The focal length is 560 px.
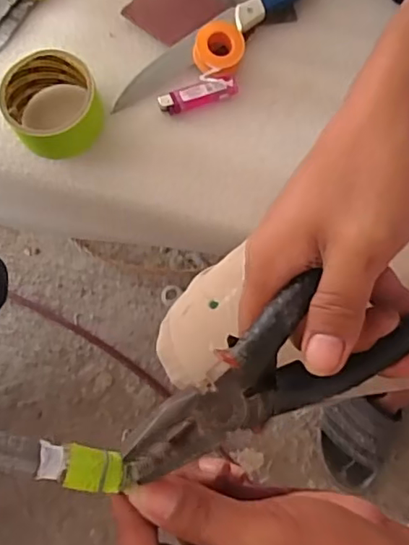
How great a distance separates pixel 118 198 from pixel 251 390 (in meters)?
0.33

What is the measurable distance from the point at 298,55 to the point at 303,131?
0.317 ft

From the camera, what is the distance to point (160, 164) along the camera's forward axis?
20.41 inches

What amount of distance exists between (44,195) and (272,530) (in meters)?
0.42

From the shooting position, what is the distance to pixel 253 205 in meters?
0.52

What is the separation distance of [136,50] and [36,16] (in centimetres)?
11.4

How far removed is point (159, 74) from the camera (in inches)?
21.87

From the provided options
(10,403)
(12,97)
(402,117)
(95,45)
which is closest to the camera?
(402,117)

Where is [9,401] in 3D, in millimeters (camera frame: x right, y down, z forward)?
(-332, 219, 952)

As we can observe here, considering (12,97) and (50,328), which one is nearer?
(12,97)

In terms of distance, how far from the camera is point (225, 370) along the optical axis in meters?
0.24

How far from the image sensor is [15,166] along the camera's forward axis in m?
0.55

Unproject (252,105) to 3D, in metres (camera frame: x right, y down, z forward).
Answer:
(0.047, -0.163, 0.543)

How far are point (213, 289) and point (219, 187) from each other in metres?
0.11

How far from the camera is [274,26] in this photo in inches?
22.73

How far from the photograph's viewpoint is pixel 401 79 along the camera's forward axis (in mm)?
245

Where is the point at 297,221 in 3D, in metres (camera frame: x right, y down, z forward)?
(0.039, -0.022, 0.238)

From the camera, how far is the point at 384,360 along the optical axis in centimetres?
26.7

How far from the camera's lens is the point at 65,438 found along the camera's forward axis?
37.76 inches

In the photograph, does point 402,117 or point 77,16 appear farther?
point 77,16

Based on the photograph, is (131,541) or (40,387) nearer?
(131,541)

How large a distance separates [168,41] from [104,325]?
545 millimetres

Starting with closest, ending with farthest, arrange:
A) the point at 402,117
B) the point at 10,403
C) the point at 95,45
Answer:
1. the point at 402,117
2. the point at 95,45
3. the point at 10,403
